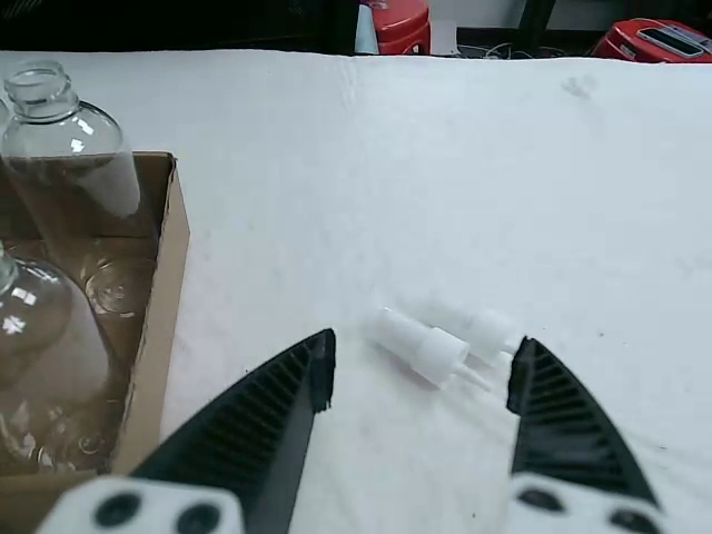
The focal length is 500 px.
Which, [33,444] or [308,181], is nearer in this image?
[33,444]

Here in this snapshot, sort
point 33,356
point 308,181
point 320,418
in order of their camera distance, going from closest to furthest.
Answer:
point 33,356 → point 320,418 → point 308,181

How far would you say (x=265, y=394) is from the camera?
0.106 metres

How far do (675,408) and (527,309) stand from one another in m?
0.074

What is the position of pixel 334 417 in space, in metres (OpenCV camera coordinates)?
(-0.006, 0.065, 0.210)

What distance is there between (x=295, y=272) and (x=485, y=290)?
0.098 m

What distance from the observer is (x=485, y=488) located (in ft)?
0.642

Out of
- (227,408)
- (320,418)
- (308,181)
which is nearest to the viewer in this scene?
(227,408)

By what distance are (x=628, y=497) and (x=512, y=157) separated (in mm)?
288

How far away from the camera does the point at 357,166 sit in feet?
1.046

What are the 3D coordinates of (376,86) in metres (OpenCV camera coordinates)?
(0.021, -0.133, 0.384)

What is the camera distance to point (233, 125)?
0.340 metres

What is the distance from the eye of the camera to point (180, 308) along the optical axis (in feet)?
0.787

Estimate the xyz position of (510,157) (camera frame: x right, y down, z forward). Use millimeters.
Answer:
(107, -69, 336)

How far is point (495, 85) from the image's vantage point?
397mm

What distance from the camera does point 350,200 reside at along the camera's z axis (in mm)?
298

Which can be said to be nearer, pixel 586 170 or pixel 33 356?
pixel 33 356

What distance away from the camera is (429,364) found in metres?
0.214

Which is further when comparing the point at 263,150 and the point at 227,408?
the point at 263,150

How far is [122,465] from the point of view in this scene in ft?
0.502

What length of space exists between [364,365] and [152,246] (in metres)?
0.120

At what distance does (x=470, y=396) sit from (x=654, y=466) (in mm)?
77

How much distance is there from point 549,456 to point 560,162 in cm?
28.6
